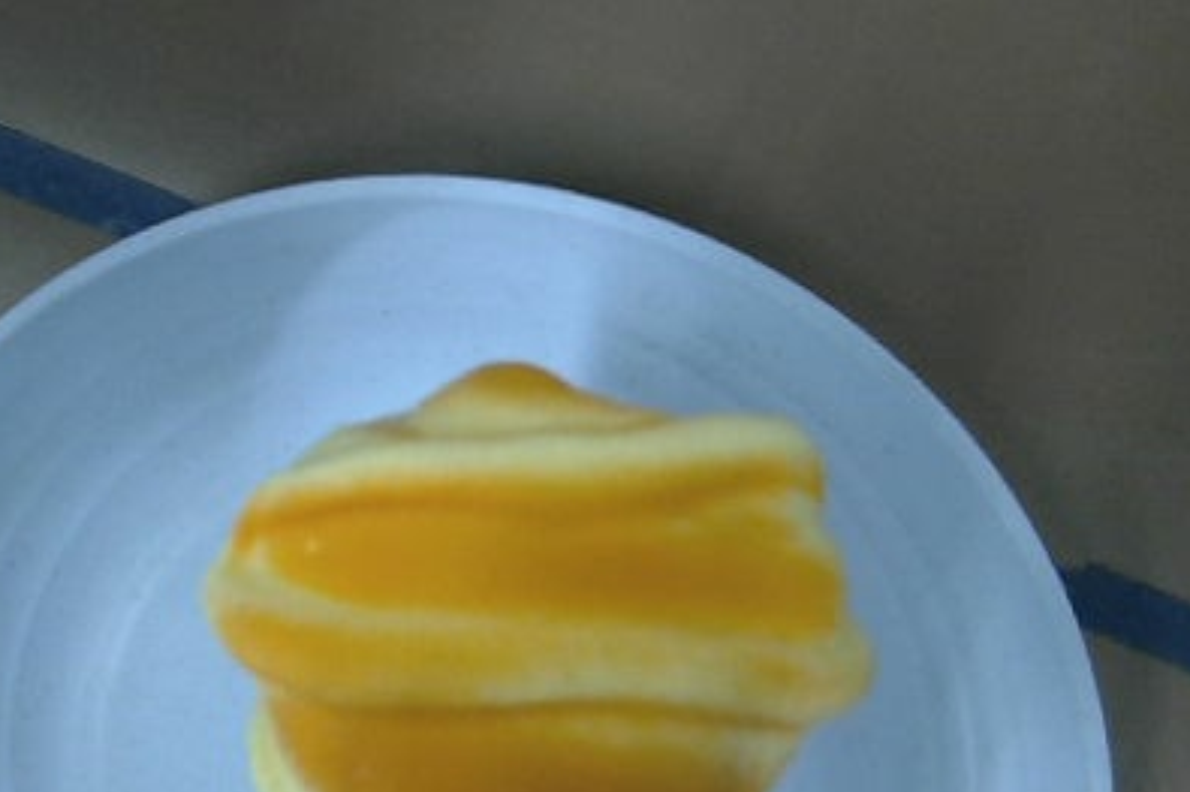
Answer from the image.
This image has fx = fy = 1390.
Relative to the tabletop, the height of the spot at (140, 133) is 0.00 m.
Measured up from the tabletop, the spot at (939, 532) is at 0.02 m.
